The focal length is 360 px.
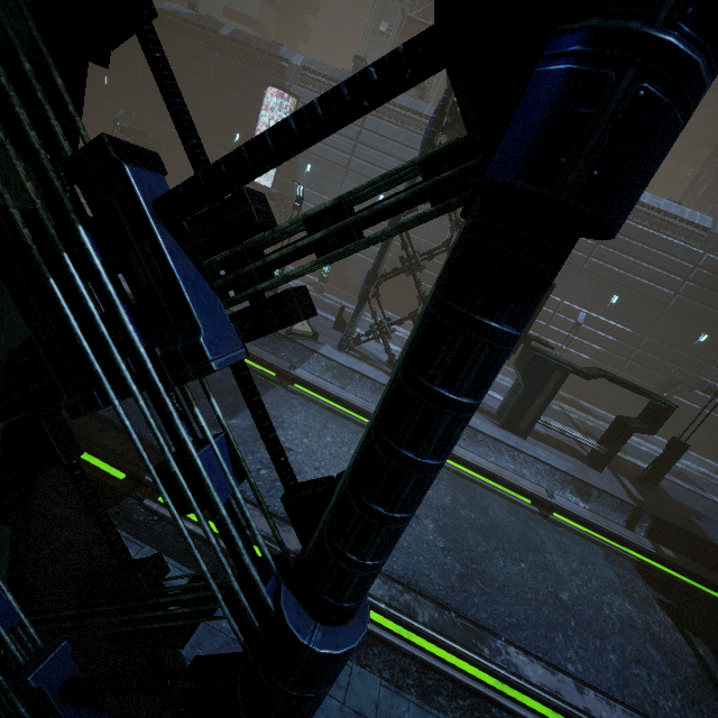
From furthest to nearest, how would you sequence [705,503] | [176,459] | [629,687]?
[705,503]
[629,687]
[176,459]

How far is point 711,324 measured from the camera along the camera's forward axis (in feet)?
78.3

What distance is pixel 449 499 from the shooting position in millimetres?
10992

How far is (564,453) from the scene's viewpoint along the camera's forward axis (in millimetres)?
15352

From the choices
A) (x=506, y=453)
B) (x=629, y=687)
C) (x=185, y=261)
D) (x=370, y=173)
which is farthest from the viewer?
(x=370, y=173)

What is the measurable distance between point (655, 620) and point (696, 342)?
2233 centimetres

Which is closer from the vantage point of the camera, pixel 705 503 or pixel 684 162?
pixel 705 503

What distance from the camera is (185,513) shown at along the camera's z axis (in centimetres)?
148

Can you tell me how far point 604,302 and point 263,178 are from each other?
26644 mm

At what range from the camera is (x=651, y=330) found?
24750 mm

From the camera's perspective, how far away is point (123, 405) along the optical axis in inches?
359

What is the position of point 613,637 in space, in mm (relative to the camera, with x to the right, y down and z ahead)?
(6088, 6680, 8602)

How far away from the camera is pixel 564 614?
8672mm

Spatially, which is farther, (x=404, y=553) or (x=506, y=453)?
(x=506, y=453)

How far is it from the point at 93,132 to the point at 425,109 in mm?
27335

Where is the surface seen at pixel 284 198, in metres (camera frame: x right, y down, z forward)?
(-5.32, -11.48, 25.59)

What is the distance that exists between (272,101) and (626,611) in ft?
109

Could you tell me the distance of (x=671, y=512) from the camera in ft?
46.6

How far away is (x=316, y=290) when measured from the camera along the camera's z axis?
949 inches

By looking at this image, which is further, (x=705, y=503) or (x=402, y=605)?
(x=705, y=503)

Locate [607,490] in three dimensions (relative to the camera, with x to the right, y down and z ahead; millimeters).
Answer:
(9404, 4989, 13586)

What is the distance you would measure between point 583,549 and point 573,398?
57.7 ft

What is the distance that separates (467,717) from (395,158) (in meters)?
28.2
